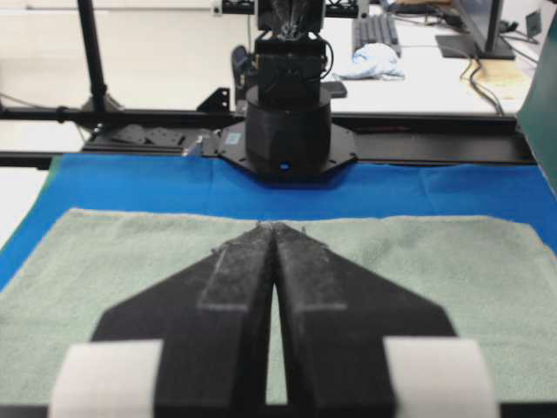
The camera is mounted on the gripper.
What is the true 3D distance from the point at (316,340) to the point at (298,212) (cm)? It comes to 48.4 cm.
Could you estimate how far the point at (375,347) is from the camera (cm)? 7.9 cm, roughly.
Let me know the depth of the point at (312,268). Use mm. 112 mm.
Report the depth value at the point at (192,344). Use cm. 8.0 cm or so.
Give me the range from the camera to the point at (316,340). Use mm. It's about 83 mm away.
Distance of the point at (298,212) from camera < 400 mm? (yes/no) No
